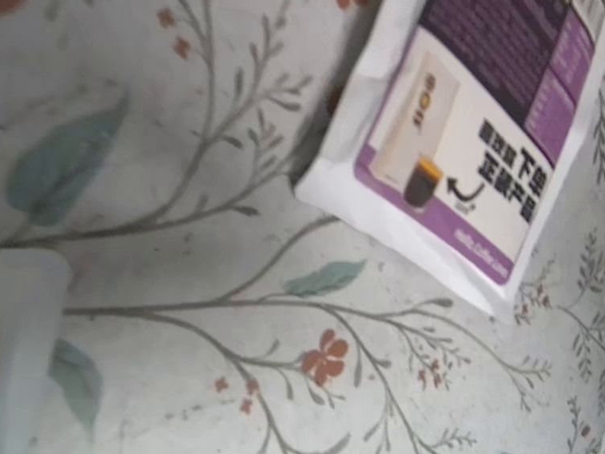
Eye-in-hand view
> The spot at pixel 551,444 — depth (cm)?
23.4 cm
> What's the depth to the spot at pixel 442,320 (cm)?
18.0 cm
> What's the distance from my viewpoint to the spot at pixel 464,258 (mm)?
169 mm
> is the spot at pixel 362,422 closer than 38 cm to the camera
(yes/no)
yes
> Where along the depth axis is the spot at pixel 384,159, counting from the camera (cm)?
14.1 cm
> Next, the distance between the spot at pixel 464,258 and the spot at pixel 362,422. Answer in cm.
5.4 cm
